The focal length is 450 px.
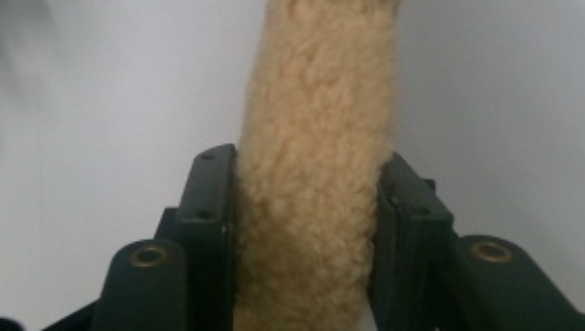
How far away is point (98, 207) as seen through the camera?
0.783 feet

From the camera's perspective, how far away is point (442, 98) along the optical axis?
0.22 metres

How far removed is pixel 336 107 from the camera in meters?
0.09

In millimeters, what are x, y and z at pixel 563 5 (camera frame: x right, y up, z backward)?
(126, 75, -219)

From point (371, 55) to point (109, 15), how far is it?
22.5 centimetres

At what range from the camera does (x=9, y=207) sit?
0.25 m

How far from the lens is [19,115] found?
0.26 m

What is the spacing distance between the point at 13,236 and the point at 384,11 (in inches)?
9.55

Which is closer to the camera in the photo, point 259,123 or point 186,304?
point 186,304

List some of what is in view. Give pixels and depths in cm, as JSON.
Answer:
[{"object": "fleece", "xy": [325, 59], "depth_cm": 9.1}]

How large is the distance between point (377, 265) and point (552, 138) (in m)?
0.16

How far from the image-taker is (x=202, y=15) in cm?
25.3

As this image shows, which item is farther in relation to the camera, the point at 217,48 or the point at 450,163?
the point at 217,48

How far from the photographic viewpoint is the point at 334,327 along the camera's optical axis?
3.56 inches

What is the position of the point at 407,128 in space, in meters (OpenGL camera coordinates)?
(0.054, 0.018, -0.220)

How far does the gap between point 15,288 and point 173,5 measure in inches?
7.19

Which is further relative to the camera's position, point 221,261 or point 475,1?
point 475,1

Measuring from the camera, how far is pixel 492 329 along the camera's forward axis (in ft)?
0.20
